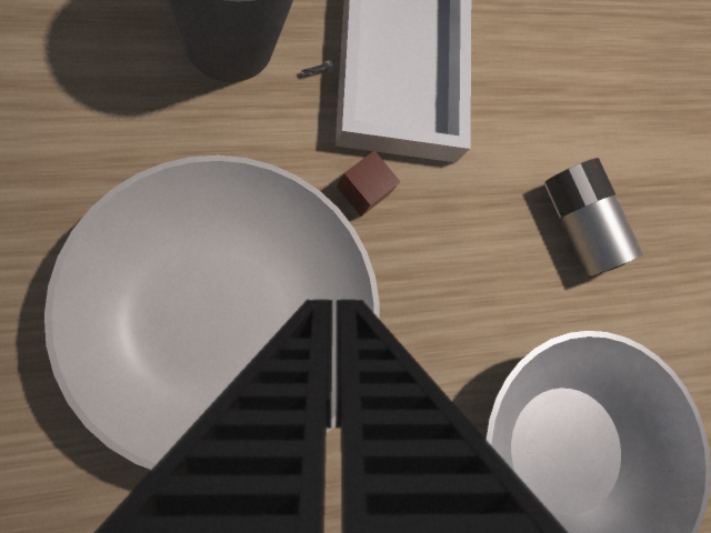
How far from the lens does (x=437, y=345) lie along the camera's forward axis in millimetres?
321

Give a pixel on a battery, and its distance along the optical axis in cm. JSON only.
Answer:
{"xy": [593, 218], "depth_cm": 32.4}

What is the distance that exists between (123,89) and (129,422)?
0.570ft

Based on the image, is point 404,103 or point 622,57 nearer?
point 404,103

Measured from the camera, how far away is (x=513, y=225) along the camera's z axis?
13.61 inches

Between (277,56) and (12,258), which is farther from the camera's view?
(277,56)

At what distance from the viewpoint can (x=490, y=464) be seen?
70 mm

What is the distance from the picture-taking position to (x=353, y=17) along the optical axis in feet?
1.07

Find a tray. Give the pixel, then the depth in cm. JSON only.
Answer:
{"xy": [406, 78], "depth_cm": 34.6}

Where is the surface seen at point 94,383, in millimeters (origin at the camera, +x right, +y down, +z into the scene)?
(-118, 53, 263)

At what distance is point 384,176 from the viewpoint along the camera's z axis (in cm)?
31.0

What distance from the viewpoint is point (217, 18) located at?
0.26 m

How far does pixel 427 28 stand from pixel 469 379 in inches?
8.35

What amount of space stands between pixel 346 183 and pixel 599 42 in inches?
8.29

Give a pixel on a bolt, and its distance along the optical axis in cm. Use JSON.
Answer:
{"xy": [318, 69], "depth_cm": 33.4}

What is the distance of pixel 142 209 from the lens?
284mm

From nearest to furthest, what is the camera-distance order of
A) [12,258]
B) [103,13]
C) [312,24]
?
[12,258]
[103,13]
[312,24]

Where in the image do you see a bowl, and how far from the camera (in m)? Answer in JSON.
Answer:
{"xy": [189, 292], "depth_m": 0.294}

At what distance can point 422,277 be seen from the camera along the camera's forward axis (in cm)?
32.7

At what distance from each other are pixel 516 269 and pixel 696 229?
13.2 centimetres

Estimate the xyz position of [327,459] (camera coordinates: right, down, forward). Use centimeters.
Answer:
(-1.4, 9.8, 29.6)

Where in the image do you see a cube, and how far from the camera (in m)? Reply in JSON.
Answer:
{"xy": [368, 183], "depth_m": 0.307}
